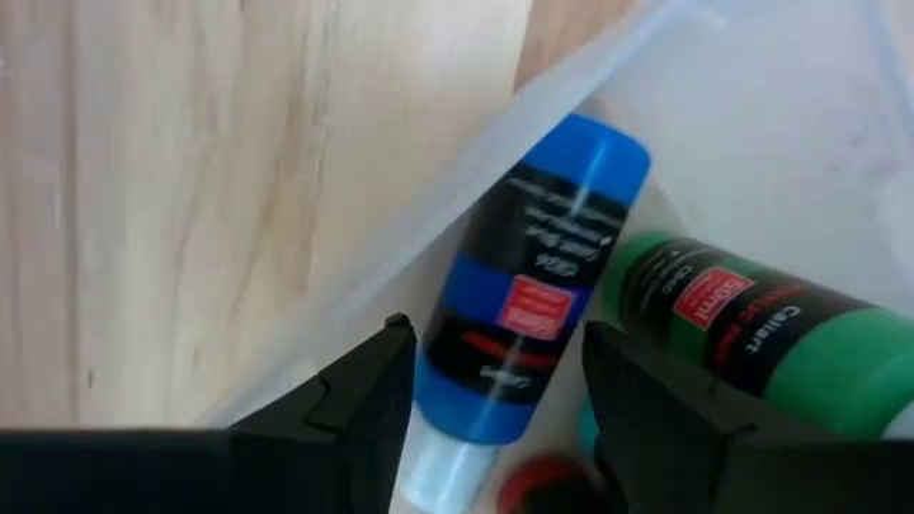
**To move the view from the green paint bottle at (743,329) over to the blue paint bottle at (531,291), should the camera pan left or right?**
left

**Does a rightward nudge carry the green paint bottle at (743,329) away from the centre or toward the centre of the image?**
away from the centre

